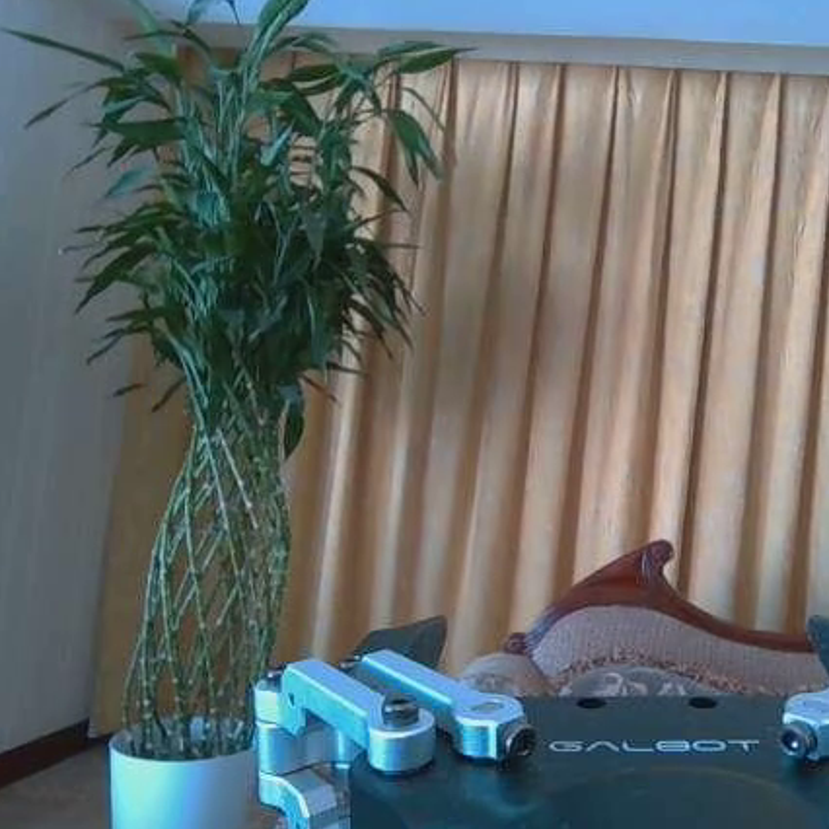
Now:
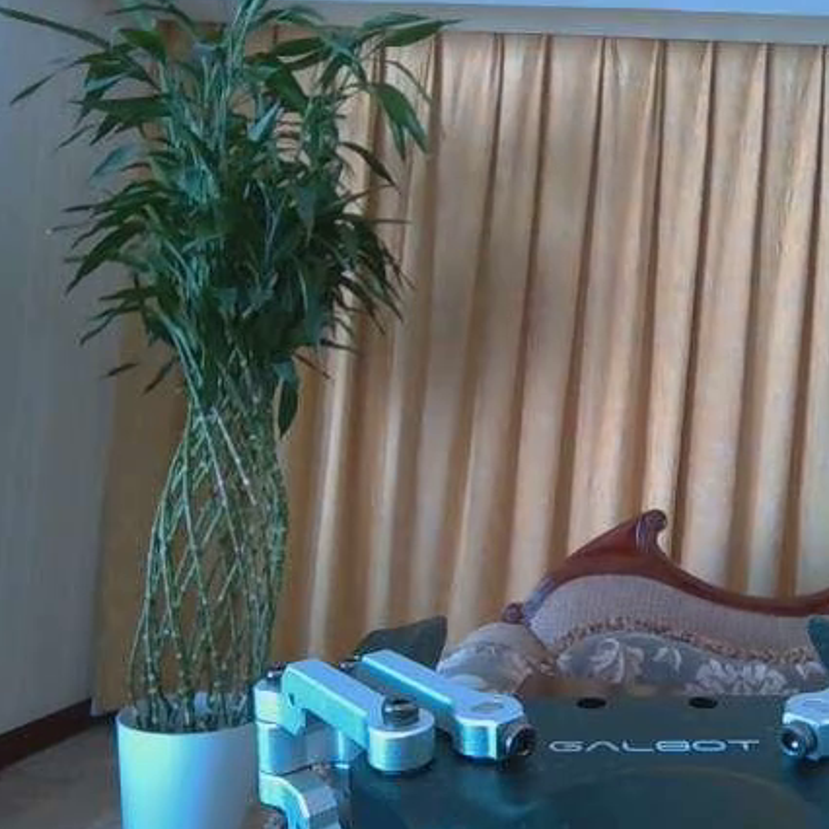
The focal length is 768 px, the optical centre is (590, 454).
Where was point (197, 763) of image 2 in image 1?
[189, 791]
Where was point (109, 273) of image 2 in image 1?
[119, 293]
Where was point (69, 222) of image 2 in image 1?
[80, 243]
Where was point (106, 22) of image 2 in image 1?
[123, 47]
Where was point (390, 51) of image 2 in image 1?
[405, 78]
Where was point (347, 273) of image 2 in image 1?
[356, 296]
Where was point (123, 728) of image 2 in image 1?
[116, 754]
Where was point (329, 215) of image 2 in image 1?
[340, 238]
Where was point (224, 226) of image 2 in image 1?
[234, 248]
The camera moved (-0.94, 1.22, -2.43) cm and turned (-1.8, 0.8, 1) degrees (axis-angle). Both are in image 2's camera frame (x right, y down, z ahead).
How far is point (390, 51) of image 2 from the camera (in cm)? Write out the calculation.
Same point in image 1: (405, 78)
Lens distortion: small
With the camera's turn undone = (405, 78) rotated by (1.8, -0.8, -1) degrees = (384, 50)
Disparity in x = 384 - 390 = -6 px, too small to triangulate
Estimated depth ≈ 247.8 cm
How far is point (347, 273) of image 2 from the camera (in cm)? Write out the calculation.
Same point in image 1: (356, 296)
Lens distortion: small
With the camera's turn undone = (356, 296) rotated by (1.8, -0.8, -1) degrees = (340, 274)
Disparity in x = 340 - 347 = -7 px, too small to triangulate
Estimated depth ≈ 206.6 cm
